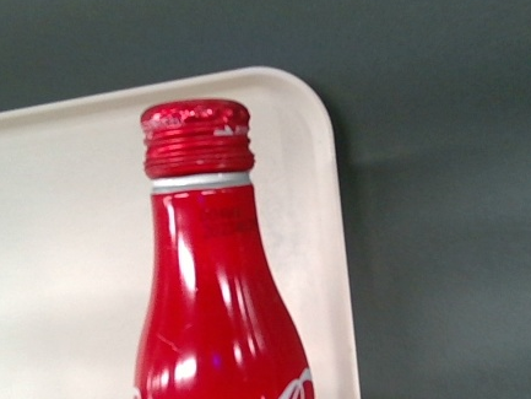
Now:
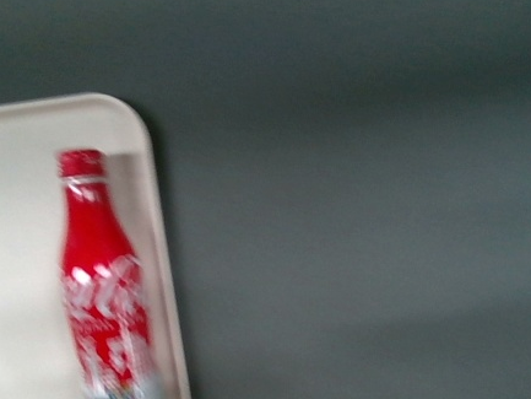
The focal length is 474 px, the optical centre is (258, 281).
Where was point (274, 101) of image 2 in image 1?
[522, 75]
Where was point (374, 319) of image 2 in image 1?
out of view
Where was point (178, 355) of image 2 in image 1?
out of view
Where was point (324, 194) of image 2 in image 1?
out of view
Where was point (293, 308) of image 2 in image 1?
out of view
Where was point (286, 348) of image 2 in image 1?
out of view
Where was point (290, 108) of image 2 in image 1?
out of view
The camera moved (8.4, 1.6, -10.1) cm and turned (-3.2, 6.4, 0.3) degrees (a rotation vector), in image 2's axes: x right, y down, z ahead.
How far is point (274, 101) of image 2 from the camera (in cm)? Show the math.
Match in image 1: (522, 75)
Lens distortion: small
With the camera's turn undone = (522, 75) rotated by (3.2, -6.4, -0.3) degrees = (461, 54)
Disparity in x = 461 - 274 = 187 px
Pixels from centre = 461 - 258 = 203 px
Depth = (focal length * move right - pixels from centre * move ahead) / disparity = (474 * 8.4 - 203 * (-10.1)) / 187 = (3981.6 - (-2050.3)) / 187 = 6031.9 / 187 = 32.3 cm
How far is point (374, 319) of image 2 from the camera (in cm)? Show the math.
Match in image 1: out of view, so can't triangulate
Depth by eye ~ 34.2 cm
